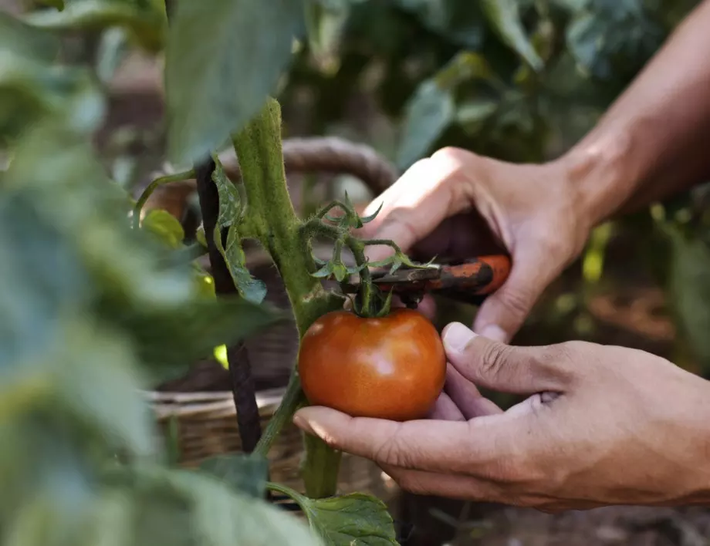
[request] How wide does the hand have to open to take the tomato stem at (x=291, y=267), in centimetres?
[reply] approximately 1.6 centimetres
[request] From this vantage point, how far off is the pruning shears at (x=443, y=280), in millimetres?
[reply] approximately 586 millimetres
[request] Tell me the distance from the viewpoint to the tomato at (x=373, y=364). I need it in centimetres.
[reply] approximately 53.5 centimetres
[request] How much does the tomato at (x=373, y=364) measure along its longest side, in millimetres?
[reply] approximately 69 millimetres
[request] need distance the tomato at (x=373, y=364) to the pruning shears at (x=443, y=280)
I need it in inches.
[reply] approximately 2.9 inches
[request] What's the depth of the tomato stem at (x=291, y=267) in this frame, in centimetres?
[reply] approximately 54.9 centimetres
